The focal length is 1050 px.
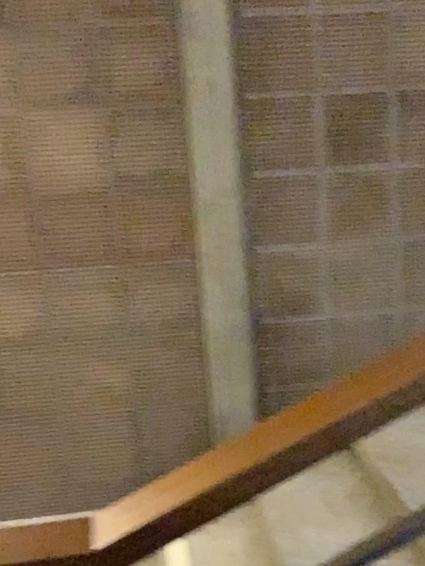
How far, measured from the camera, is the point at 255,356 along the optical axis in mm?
3721

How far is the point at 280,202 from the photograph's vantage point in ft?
11.9

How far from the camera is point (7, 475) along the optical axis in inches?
145

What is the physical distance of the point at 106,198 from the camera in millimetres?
3577

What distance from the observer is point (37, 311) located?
3619mm

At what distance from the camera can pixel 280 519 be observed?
2889 mm

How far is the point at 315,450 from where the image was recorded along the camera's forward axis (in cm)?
139

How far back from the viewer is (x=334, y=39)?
3.56 meters

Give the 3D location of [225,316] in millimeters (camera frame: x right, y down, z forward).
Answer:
(46, 118, 3663)

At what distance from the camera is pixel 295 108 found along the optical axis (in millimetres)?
3591
